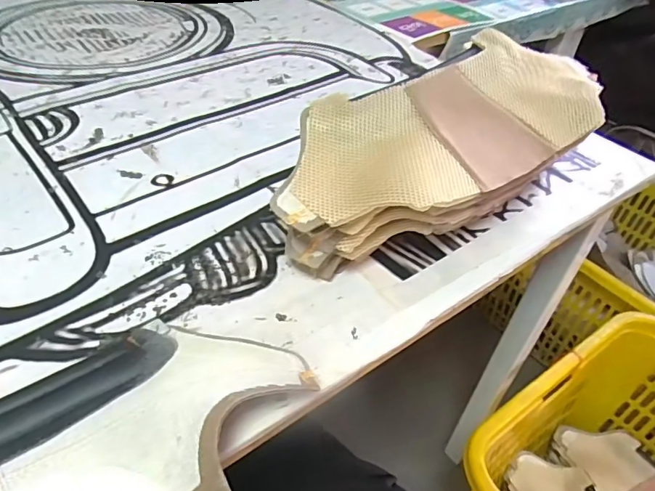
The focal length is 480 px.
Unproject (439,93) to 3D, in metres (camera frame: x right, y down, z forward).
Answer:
(0.096, -0.131, 0.413)

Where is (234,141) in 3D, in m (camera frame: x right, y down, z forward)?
(-0.100, -0.113, 0.519)

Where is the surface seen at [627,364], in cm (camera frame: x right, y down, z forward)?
(57.0, 22.7, 91.2)

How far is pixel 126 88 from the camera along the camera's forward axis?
593 mm

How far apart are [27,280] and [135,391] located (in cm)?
15.4

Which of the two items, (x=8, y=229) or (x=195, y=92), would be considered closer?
(x=8, y=229)

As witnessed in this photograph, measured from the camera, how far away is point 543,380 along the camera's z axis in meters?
0.749

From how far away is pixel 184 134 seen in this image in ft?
1.741

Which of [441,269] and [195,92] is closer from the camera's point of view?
[441,269]

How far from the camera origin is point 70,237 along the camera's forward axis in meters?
0.403

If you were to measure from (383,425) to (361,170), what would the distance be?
0.883 m

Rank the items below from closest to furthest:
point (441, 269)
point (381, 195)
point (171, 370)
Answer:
1. point (171, 370)
2. point (381, 195)
3. point (441, 269)

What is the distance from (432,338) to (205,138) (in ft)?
2.677

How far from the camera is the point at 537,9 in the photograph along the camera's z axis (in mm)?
927

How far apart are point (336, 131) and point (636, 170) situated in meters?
0.344

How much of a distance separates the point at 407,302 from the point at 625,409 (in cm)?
84.1

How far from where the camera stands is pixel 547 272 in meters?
0.643

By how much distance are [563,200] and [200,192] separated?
0.353 meters

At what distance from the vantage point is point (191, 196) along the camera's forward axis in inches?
17.82

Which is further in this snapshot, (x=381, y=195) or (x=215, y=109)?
(x=215, y=109)

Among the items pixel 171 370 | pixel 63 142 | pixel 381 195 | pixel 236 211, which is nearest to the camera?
pixel 171 370

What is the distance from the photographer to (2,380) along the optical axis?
0.300 metres

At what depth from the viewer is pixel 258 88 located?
24.13 inches
